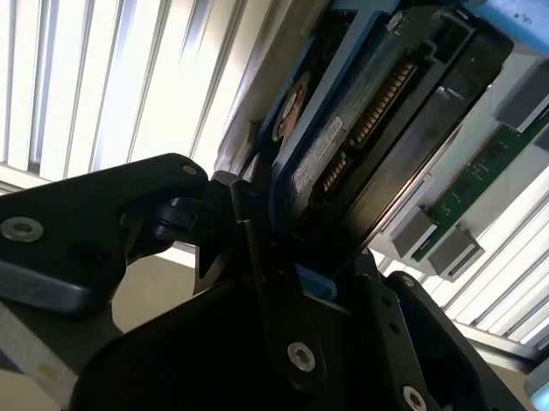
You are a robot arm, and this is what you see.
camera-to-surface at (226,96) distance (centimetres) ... 22.0
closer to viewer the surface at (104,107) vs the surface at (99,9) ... surface at (99,9)
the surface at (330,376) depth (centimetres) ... 7.3
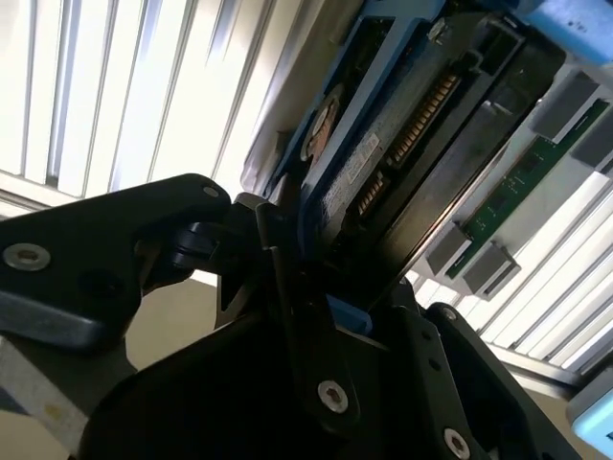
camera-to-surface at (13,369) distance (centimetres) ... 6.0
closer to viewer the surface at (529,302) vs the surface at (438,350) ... surface at (438,350)
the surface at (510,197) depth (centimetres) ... 23.8
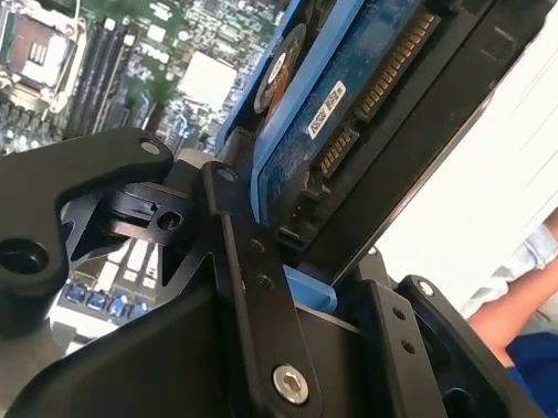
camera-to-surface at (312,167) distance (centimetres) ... 10.6
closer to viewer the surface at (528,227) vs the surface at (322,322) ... surface at (322,322)
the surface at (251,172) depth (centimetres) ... 12.9
